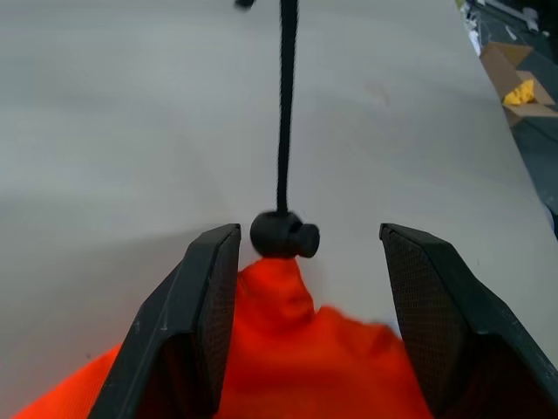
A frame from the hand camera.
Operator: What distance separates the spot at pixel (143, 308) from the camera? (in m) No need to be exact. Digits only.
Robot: 0.07
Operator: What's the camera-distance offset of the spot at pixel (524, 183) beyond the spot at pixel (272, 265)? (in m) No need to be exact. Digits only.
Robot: 0.09
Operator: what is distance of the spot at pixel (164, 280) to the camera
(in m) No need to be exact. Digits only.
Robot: 0.07
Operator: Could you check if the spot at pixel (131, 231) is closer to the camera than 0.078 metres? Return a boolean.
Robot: false
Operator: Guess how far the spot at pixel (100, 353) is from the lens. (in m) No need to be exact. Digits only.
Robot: 0.10
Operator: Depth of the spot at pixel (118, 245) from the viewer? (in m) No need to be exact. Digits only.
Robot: 0.11
